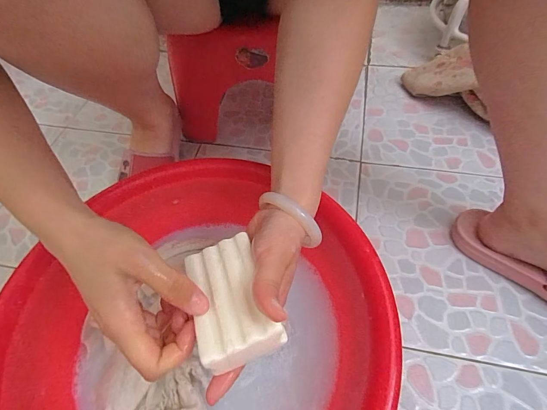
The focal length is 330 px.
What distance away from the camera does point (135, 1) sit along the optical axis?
0.239 meters

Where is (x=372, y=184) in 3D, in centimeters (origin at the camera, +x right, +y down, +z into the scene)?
(16.3, -3.3, 54.0)

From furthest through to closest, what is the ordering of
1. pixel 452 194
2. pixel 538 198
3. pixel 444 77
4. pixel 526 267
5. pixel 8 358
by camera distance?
pixel 444 77 → pixel 452 194 → pixel 526 267 → pixel 538 198 → pixel 8 358

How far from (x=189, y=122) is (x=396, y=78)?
16.83 inches

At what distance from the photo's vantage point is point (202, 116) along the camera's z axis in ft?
1.893

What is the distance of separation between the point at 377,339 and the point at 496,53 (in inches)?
10.75

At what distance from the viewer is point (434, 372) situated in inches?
14.85

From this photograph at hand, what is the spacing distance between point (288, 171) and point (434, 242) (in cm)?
29.2

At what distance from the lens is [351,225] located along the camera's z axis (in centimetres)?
34.2

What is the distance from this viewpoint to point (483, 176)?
0.529m

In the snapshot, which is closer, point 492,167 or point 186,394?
point 186,394

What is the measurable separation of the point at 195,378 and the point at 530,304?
1.376 ft

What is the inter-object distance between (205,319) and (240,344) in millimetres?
34

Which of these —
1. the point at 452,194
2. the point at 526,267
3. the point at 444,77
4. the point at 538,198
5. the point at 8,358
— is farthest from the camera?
the point at 444,77

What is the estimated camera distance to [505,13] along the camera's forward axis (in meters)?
0.260

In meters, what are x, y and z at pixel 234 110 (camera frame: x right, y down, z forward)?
(-0.079, -0.191, 0.655)

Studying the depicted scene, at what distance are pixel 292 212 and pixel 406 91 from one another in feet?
1.669

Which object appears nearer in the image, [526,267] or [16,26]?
[16,26]

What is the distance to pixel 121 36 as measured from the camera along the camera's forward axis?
24.0cm

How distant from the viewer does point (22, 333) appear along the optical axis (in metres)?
0.314

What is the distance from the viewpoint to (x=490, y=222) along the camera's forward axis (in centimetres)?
43.1

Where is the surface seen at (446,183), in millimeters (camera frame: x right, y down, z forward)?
(279, -34, 528)

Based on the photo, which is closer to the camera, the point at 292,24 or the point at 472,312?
the point at 292,24
